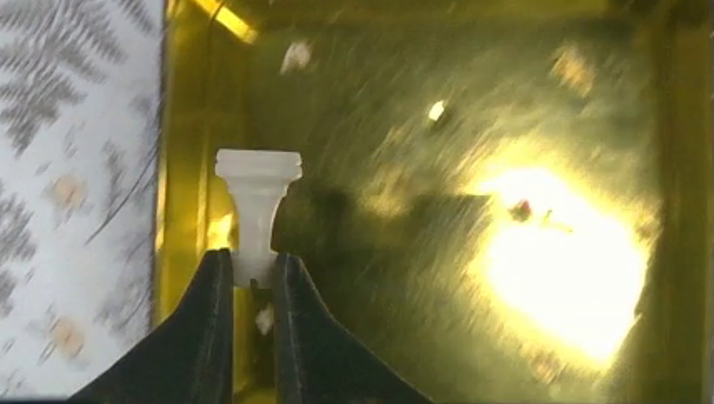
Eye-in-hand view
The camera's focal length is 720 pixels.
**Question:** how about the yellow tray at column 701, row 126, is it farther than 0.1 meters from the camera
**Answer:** yes

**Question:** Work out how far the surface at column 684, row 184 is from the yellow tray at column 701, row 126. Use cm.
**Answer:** Estimated: 2.1 centimeters.

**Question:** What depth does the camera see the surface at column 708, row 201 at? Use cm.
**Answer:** The depth is 24.9 centimeters.

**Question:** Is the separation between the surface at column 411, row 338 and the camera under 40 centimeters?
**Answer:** yes

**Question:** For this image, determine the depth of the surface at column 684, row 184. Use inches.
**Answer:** Its depth is about 10.2 inches.

